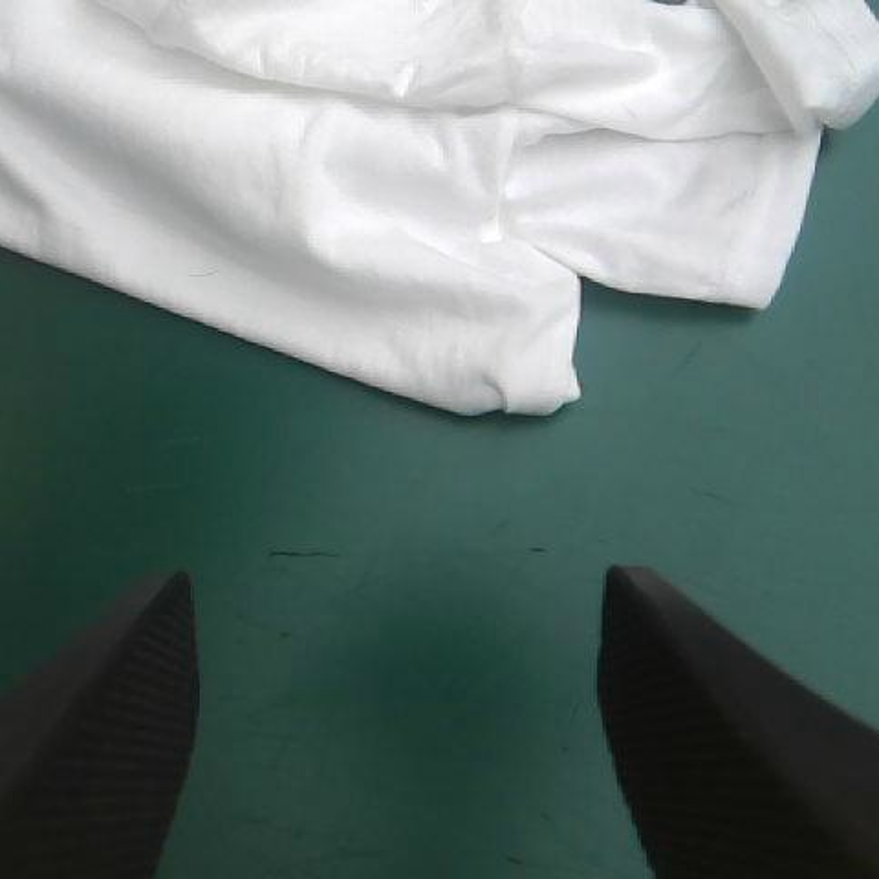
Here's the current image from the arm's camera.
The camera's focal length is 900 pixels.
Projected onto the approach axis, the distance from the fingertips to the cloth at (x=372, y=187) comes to 21.2 cm.
